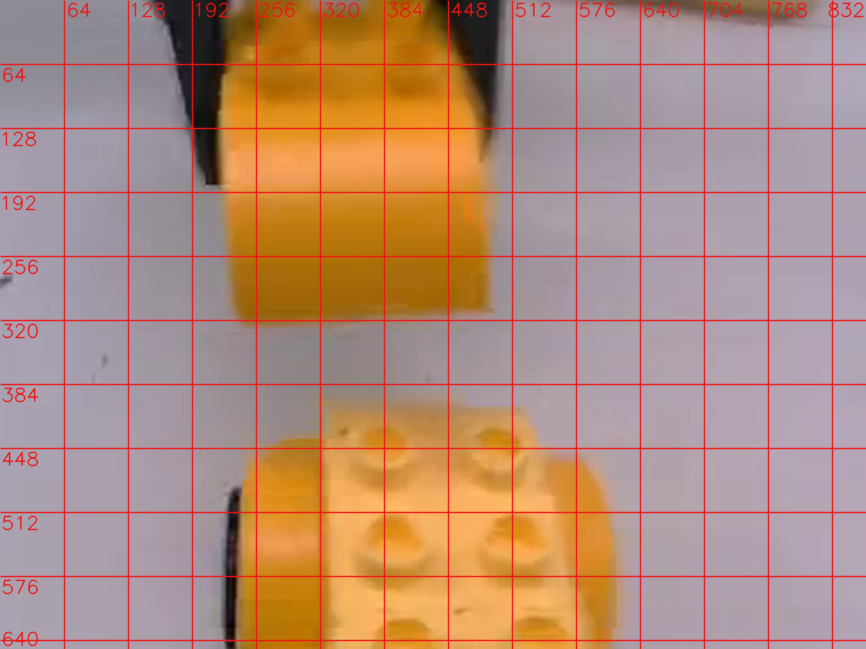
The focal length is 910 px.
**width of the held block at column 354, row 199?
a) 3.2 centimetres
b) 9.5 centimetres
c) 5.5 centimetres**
a) 3.2 centimetres

